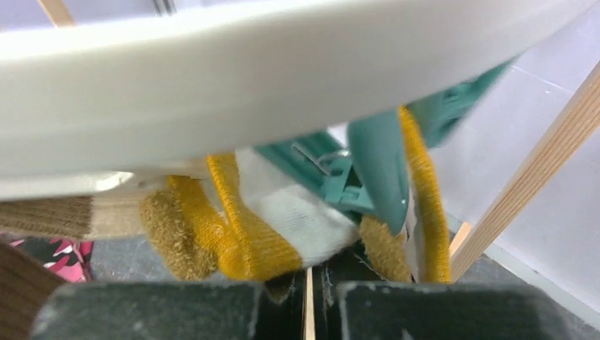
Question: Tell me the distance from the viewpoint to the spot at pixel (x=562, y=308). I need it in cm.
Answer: About 42.4 cm.

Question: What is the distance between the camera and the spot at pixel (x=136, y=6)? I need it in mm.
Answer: About 714 mm.

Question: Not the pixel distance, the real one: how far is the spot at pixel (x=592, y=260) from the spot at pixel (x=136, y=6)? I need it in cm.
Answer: About 83.5 cm.

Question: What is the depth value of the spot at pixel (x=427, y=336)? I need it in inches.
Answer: About 1.2 in.

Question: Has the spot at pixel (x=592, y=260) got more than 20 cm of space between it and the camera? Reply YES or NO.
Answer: YES.

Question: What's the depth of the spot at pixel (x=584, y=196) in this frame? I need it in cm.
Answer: About 35.7 cm.

